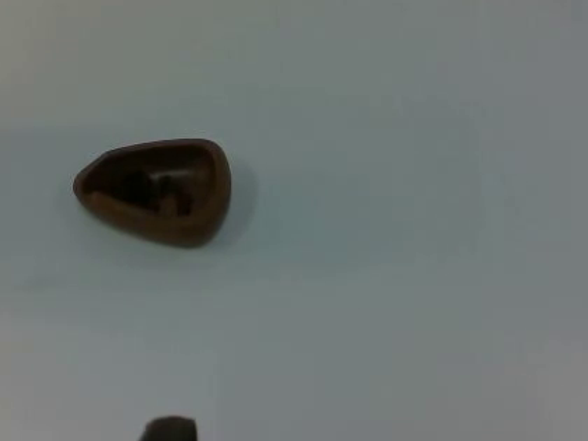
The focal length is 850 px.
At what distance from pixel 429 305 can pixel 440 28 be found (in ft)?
0.852

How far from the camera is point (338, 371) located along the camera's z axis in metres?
0.442

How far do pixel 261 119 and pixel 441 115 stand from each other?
0.395ft

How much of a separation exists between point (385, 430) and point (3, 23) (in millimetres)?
430

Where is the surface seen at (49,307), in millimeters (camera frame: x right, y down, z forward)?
(-136, 48, 465)

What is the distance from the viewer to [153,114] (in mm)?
578

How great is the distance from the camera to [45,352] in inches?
17.54

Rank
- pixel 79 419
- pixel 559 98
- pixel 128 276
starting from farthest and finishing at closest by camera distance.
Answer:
pixel 559 98 → pixel 128 276 → pixel 79 419

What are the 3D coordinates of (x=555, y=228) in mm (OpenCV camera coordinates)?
(152, 5, 514)

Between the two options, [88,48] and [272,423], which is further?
[88,48]

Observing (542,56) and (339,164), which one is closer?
(339,164)

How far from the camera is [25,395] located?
0.428 meters

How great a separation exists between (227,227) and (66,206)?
0.101 meters

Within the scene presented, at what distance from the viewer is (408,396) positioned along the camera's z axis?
1.424 ft

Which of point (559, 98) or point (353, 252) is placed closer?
point (353, 252)

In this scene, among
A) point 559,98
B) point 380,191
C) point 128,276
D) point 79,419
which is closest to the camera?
point 79,419

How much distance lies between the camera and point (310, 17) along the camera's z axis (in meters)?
0.656

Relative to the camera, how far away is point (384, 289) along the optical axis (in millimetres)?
480

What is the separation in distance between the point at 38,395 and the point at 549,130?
0.361 meters

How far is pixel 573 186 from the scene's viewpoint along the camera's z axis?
539 mm

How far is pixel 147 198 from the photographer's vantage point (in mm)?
502

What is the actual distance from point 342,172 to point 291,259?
7.9cm

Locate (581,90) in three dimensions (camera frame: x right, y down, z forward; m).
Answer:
(0.194, -0.088, 0.602)
